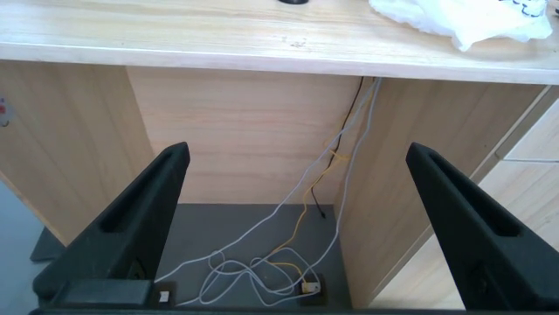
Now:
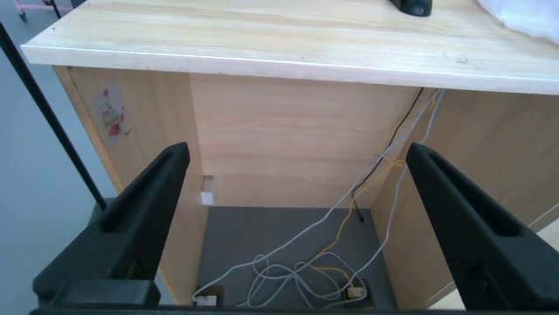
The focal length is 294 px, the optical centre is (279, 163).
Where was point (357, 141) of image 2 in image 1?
[307, 135]
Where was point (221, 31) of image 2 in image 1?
[51, 19]
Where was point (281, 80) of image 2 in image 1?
[218, 75]
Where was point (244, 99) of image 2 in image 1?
[184, 94]
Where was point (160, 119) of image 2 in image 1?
[72, 113]
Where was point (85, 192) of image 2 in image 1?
hidden
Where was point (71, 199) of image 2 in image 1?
hidden
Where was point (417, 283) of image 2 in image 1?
[365, 278]
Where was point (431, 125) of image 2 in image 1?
[373, 118]
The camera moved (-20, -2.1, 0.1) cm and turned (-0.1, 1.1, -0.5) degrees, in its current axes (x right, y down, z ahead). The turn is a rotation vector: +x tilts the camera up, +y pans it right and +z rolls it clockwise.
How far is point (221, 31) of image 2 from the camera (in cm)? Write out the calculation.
Same point in image 1: (51, 19)
Lens distortion: small
With the camera's turn undone = (51, 19) rotated by (0.1, -1.1, 0.5) degrees = (43, 14)
Parallax in x = 43 − 221 = -178 px
Pixels from centre = 43 − 279 = -236 px
Depth = (focal length × move right − pixels from centre × move ahead) / parallax = (294 × (-20) − (-236) × 0.1) / (-178) = (-5880 − (-23.6)) / (-178) = -5856.4 / (-178) = 32.9 cm
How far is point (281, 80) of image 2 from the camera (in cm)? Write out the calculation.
Same point in image 1: (218, 75)
Lens distortion: small
With the camera's turn undone = (218, 75) rotated by (0.1, -1.1, 0.5) degrees = (213, 74)
Parallax in x = 213 − 281 = -68 px
Pixels from centre = 213 − 279 = -66 px
Depth = (focal length × move right − pixels from centre × move ahead) / parallax = (294 × (-20) − (-66) × 0.1) / (-68) = (-5880 − (-6.6)) / (-68) = -5873.4 / (-68) = 86.4 cm
